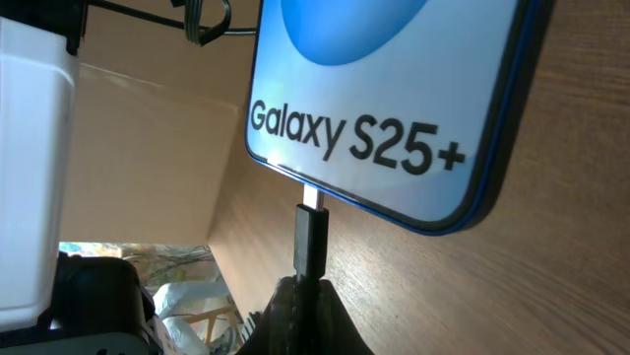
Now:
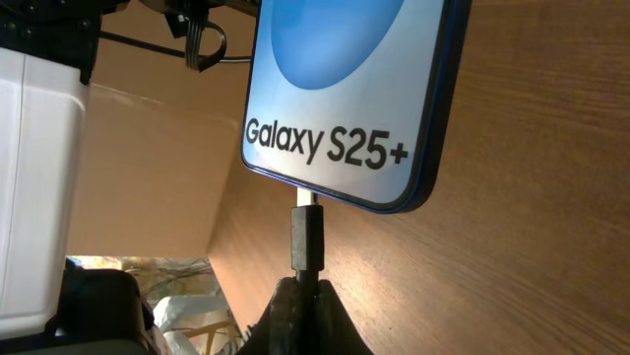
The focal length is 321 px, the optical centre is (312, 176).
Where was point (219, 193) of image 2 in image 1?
[218, 180]
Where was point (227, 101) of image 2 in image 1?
[227, 85]
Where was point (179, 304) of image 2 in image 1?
[179, 290]
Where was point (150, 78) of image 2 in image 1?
[146, 60]
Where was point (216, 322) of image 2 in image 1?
[216, 308]
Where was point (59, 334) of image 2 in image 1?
[54, 327]
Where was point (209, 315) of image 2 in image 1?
[209, 301]
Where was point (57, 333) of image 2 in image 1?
[52, 326]
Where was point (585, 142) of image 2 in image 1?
[611, 123]
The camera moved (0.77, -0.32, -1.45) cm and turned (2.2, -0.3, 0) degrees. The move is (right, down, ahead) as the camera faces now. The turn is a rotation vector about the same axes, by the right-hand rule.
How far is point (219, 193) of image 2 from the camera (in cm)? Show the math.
Match in image 1: (218, 180)
Lens distortion: small
With the camera's turn undone = (218, 180) rotated by (-2.2, 0.3, 0) degrees = (220, 192)
Shift in x = 220 - 219 = 1 px, too small to triangulate
Estimated depth ≈ 89.3 cm
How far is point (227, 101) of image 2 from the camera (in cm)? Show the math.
Match in image 1: (227, 85)
Lens distortion: small
With the camera's turn undone = (227, 85) rotated by (-2.2, 0.3, 0) degrees = (230, 98)
Shift in x = 230 - 227 = 3 px, too small to triangulate
Estimated depth ≈ 81.3 cm
